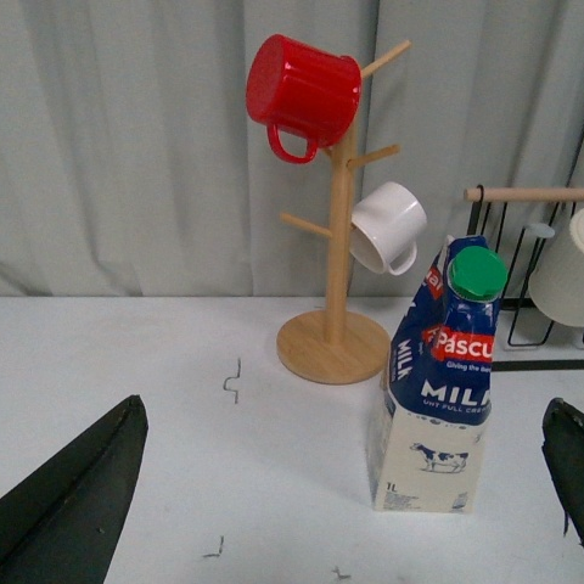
Prompt: If the photo were rotated 180 degrees, which side of the green cap at (478, 273) would the cup be on, right or left?
Response: right

Prompt: Turn the image a quarter turn counterclockwise. Which of the cup or the green cap at (478, 273) would then be further left?
Response: the cup

Prompt: Between the green cap at (478, 273) and the cup, which has the larger pixel column number, counting from the image's left edge: the cup or the green cap at (478, 273)?
Response: the green cap

